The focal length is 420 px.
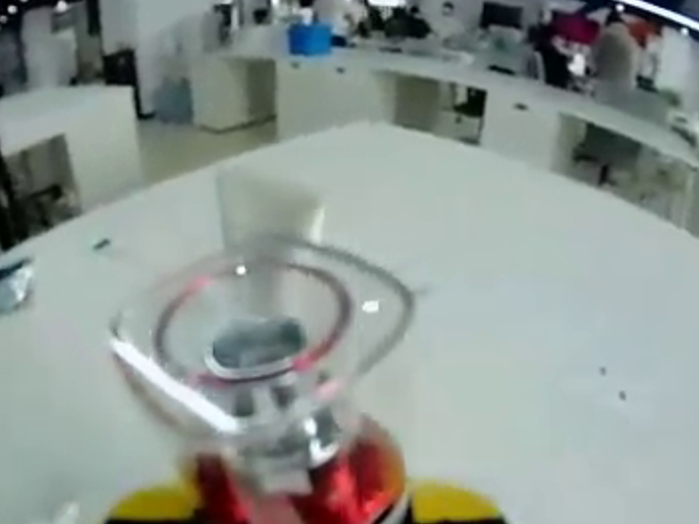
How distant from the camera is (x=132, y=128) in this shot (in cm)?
177.6

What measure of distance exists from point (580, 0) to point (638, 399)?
582.4 cm

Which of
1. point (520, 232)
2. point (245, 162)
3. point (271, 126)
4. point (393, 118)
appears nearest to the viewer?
point (520, 232)

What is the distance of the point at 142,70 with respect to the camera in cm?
361.0

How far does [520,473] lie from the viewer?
0.244 metres

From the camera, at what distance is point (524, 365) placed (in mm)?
334

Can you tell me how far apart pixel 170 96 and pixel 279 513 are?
4.393 meters

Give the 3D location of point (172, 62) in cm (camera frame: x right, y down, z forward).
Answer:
(-174.8, -208.9, 364.7)

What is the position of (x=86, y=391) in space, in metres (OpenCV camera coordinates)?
(-0.211, 0.102, 0.276)

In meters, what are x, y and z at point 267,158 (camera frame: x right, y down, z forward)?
(-0.147, -0.192, 0.740)

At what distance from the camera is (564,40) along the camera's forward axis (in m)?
3.555

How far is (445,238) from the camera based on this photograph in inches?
20.33

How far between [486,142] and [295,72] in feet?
4.552

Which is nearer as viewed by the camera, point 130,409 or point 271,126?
point 130,409

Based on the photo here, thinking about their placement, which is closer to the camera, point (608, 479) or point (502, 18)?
point (608, 479)

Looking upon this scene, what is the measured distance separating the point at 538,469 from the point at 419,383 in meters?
0.116

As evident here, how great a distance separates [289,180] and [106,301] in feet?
1.189

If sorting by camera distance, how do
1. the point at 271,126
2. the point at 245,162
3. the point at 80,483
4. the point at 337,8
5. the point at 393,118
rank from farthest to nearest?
the point at 337,8
the point at 271,126
the point at 393,118
the point at 245,162
the point at 80,483

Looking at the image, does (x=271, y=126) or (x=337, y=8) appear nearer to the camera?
(x=271, y=126)

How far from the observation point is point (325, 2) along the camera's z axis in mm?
4319

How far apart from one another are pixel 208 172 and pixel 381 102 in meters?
2.111

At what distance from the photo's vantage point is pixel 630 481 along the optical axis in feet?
0.753

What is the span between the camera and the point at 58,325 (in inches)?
13.21
